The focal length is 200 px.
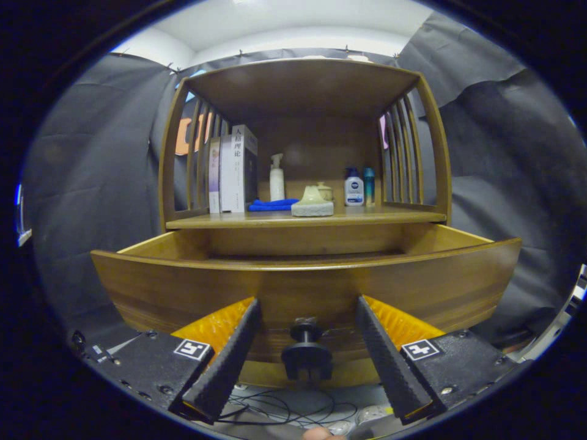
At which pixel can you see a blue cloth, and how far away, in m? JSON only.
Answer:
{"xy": [273, 205], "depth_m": 0.501}

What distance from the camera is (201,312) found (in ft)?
0.48

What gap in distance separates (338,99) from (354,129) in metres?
0.17

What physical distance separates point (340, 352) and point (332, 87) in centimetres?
60.4

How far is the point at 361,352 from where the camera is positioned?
0.14m

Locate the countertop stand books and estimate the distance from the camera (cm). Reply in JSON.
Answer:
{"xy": [233, 171], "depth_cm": 48.0}

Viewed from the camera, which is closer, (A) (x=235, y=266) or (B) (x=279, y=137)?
(A) (x=235, y=266)

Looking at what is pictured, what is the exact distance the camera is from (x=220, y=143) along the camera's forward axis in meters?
0.47

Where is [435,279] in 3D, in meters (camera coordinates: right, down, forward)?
(0.123, 0.060, 0.131)

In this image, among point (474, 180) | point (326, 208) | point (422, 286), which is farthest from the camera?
point (474, 180)

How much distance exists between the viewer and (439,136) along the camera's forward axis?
268mm

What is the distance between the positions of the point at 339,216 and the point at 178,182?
40.21 inches

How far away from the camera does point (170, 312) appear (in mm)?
148

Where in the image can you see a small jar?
(324, 191)

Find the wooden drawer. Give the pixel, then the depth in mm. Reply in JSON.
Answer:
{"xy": [306, 287], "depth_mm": 137}

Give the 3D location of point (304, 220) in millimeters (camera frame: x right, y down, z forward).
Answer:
(16, 2, 300)

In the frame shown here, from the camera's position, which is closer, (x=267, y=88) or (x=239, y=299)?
(x=239, y=299)

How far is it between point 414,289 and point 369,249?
0.31 meters

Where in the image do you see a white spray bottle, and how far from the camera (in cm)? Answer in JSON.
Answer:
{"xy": [277, 177], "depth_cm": 59.0}

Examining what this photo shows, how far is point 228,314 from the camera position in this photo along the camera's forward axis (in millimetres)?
113

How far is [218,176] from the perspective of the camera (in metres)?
0.49

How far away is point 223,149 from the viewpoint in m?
0.47
